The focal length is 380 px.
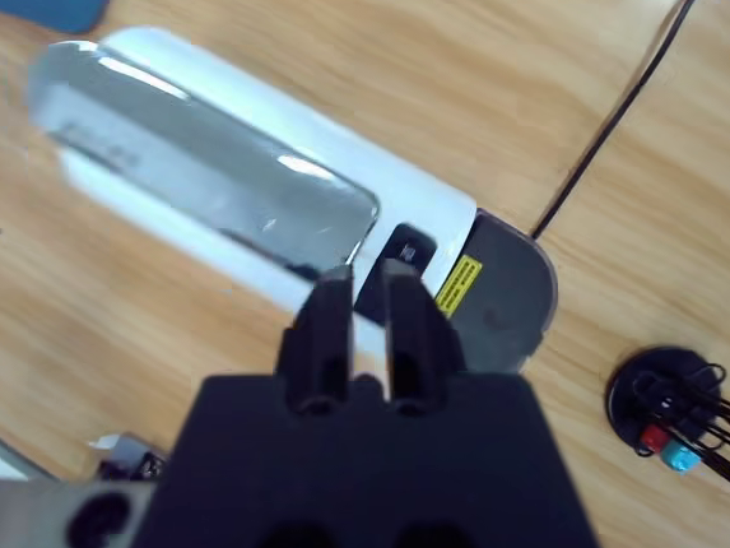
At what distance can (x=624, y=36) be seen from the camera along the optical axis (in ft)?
1.149

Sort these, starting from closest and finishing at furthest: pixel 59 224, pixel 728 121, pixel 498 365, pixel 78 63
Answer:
pixel 78 63 < pixel 498 365 < pixel 728 121 < pixel 59 224

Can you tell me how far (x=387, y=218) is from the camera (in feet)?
0.548

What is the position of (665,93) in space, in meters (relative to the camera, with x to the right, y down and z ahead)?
(0.280, -0.168, 0.351)

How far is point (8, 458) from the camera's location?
0.448m

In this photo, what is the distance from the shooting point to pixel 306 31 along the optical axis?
37.6 cm

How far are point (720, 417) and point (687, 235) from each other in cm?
17.3

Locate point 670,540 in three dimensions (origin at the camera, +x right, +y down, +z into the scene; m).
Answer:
(0.329, 0.287, 0.385)

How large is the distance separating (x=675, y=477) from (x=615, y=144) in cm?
34.6

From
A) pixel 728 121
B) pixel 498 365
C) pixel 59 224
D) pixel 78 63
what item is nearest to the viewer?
pixel 78 63

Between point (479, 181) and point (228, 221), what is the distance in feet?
0.900

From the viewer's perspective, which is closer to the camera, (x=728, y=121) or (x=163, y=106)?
(x=163, y=106)

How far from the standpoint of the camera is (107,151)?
17.2cm

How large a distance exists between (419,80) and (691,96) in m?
0.252

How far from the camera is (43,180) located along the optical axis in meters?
0.411

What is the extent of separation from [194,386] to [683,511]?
1.783 feet

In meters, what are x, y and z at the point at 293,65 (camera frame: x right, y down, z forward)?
(-0.070, -0.205, 0.380)

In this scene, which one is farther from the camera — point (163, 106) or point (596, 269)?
point (596, 269)

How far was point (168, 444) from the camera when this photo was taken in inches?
16.65

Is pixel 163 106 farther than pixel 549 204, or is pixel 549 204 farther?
pixel 549 204

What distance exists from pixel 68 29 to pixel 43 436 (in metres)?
0.454

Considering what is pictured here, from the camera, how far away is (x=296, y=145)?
17.1cm

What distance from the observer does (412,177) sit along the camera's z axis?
0.178m
